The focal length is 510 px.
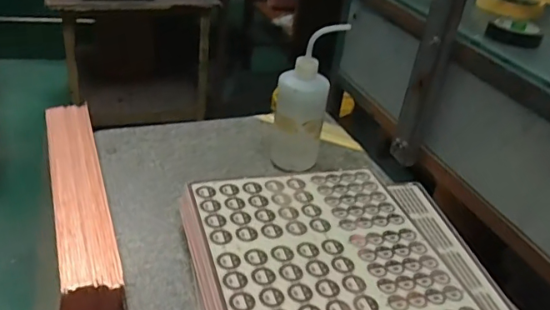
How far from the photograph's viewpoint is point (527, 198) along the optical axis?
553mm

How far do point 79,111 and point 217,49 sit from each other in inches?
31.33

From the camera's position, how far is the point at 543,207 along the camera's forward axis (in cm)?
53.4

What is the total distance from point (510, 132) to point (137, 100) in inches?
51.58

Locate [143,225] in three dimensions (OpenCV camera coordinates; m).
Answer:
(-0.161, 0.086, 0.630)

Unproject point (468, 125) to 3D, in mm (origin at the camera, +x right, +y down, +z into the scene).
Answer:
(238, -36, 630)

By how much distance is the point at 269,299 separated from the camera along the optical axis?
1.610 feet

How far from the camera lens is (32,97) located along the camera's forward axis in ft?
5.869

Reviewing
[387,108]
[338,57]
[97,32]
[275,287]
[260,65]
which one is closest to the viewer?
[275,287]

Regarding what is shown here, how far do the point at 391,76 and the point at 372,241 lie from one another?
0.285 m

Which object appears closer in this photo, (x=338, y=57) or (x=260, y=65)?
(x=338, y=57)

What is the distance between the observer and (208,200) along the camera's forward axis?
60.9cm

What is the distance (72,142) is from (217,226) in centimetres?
28.9

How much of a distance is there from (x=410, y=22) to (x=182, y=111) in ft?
3.356

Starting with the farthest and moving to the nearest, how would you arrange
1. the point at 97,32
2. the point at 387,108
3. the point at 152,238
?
the point at 97,32 > the point at 387,108 > the point at 152,238

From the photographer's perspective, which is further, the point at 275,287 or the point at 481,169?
the point at 481,169

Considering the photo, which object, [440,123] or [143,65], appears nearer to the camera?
[440,123]

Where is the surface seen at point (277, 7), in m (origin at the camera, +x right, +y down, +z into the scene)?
(0.011, -0.765, 2.656)

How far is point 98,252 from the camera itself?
547 mm

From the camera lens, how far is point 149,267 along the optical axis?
571 mm

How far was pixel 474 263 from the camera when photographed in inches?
23.13

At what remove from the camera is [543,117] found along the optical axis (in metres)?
0.517

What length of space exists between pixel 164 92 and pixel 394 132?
114.7 centimetres
